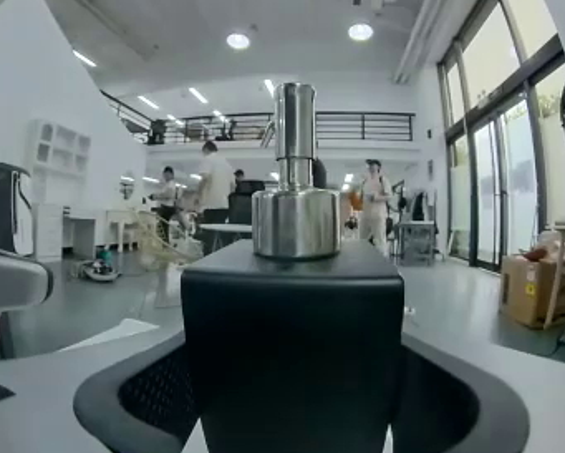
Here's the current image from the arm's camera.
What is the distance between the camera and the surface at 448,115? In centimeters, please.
Roughly 439.0 cm from the viewpoint.
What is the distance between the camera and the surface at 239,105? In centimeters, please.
Roughly 634.1 cm from the viewpoint.
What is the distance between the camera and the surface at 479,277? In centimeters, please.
Roughly 286.5 cm from the viewpoint.
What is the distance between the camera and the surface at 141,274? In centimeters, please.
Roughly 283.2 cm from the viewpoint.
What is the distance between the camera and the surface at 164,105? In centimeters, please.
Roughly 647.5 cm from the viewpoint.
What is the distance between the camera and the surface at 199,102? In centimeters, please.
Roughly 636.4 cm from the viewpoint.
